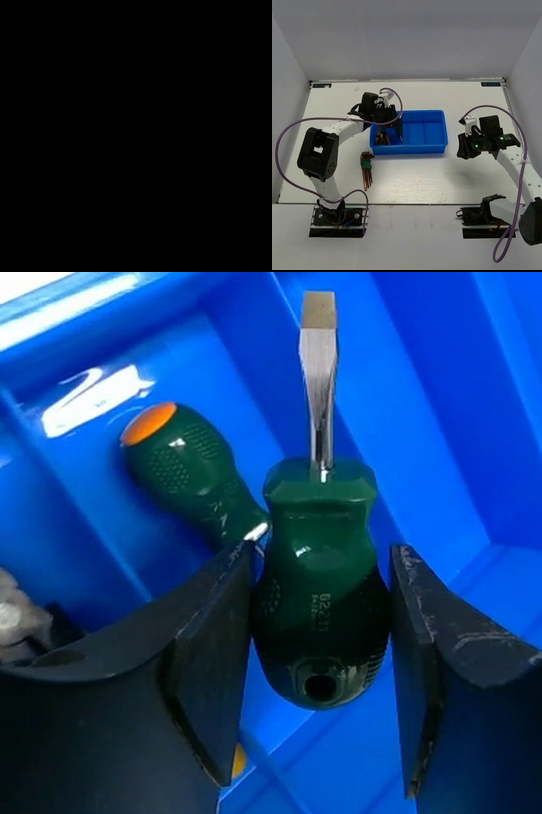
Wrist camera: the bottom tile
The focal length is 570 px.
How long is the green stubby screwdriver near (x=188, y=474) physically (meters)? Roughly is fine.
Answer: around 0.06 m
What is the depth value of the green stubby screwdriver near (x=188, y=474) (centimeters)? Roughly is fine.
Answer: around 18 cm
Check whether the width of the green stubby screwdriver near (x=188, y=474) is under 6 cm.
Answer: yes
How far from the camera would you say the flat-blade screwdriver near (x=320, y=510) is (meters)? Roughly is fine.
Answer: around 0.12 m
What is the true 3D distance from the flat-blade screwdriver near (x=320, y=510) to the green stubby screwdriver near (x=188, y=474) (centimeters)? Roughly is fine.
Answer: around 8 cm
